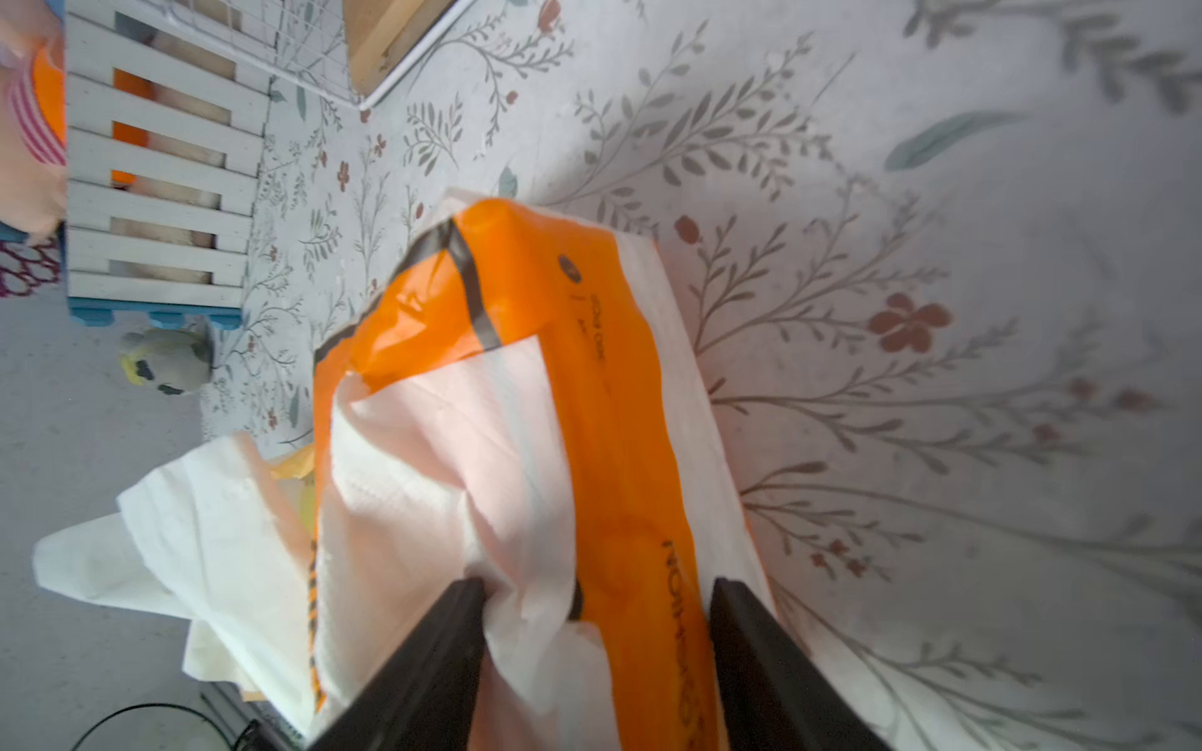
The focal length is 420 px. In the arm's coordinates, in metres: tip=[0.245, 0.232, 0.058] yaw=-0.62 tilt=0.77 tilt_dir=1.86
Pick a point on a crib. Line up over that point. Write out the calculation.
Crib: at (102, 51)
Where the gripper would land: (692, 536)
Error right in the picture ~ -0.373 m
Error up in the picture ~ 0.240 m
Picture right, in the arm's axes = (cos(yaw), sin(yaw)) = (cos(-0.62), sin(-0.62)) = (0.814, -0.581)
Picture up, in the arm's axes = (-sin(yaw), cos(yaw)) = (0.581, 0.814)
Move = error right * picture right + error up * picture up = -0.373 * (0.814, -0.581) + 0.240 * (0.581, 0.814) = (-0.164, 0.412) m
Goal = tip + move = (0.245, 0.232) + (-0.164, 0.412) = (0.081, 0.644) m
Distance to move = sqrt((-0.164)**2 + 0.412**2) = 0.443 m
Already lined up (within 0.02 m)? 0.443 >= 0.02, so no
